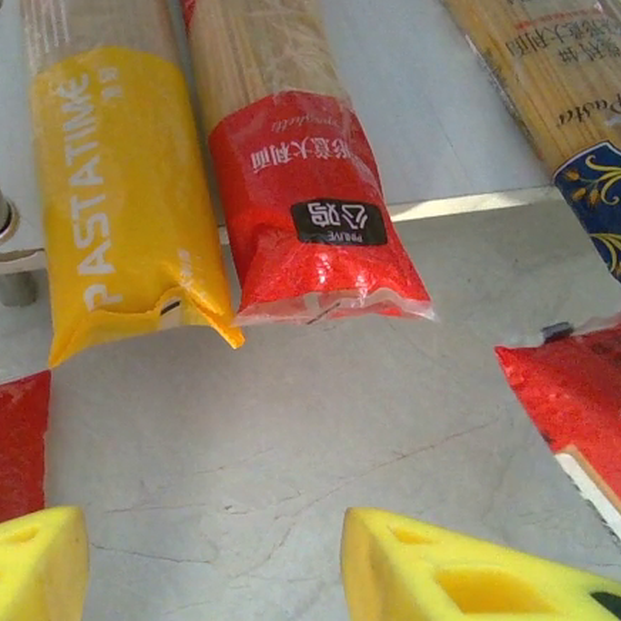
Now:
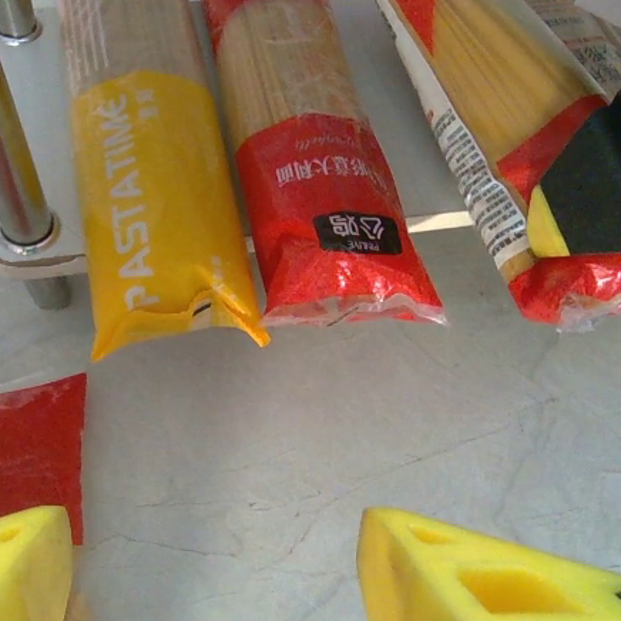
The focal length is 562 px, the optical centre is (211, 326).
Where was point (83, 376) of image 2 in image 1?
[47, 374]
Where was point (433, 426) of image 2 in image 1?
[418, 422]
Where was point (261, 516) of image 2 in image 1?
[238, 520]
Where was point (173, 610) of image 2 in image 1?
out of view
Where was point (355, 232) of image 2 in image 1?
[336, 222]
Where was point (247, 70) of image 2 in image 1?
[220, 44]
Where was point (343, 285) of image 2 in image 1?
[323, 280]
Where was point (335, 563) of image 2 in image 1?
[315, 569]
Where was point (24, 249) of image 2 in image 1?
out of view
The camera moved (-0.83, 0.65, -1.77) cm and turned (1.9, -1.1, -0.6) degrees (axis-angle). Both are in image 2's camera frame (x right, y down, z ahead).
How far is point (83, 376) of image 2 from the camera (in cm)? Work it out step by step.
In image 1: (47, 374)
Lens distortion: small
Without the rotation = (47, 374) rotated by (-1.9, 1.1, 0.6) degrees = (58, 391)
Shift in x = 58 − 83 = -25 px
Pixels from centre = 58 − 211 = -153 px
Depth = (focal length × move right − pixels from centre × move ahead) / shift = (562 × (-0.83) − (-153) × (-1.77)) / (-25) = (-466.46 − 270.81) / (-25) = -737.27 / (-25) = 29.5 cm
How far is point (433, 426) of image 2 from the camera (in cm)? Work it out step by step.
In image 1: (418, 422)
Lens distortion: small
Without the rotation = (418, 422) rotated by (-1.9, 1.1, 0.6) degrees = (431, 444)
Shift in y = 444 − 426 = 18 px
Pixels from centre = 444 − 326 = 118 px
Depth = (focal length × move down − pixels from centre × move ahead) / shift = (562 × 0.65 − 118 × (-1.77)) / 18 = (365.3 − (-208.86)) / 18 = 574.16 / 18 = 31.9 cm
